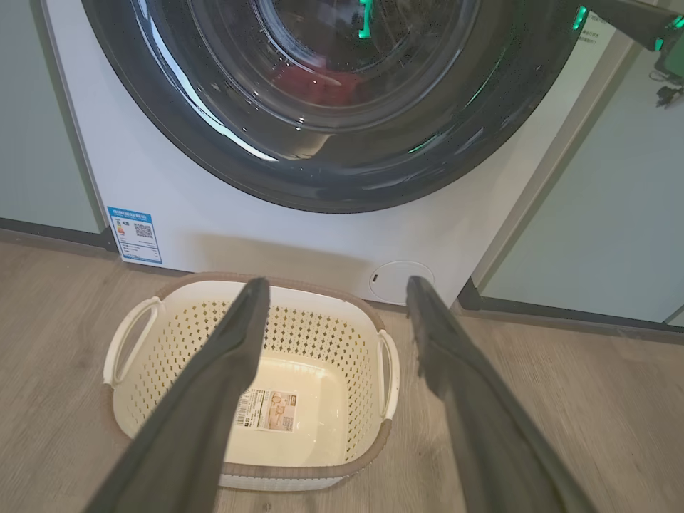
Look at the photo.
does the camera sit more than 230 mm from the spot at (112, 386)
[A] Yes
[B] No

A

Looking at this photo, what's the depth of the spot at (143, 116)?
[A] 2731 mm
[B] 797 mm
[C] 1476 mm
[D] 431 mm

D

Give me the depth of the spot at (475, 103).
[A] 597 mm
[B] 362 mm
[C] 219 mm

B

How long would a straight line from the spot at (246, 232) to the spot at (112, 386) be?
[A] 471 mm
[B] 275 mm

B

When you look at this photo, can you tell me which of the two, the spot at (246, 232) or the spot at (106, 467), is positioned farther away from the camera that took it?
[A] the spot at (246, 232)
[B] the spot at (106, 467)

A

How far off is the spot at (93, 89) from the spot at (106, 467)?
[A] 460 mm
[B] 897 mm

A

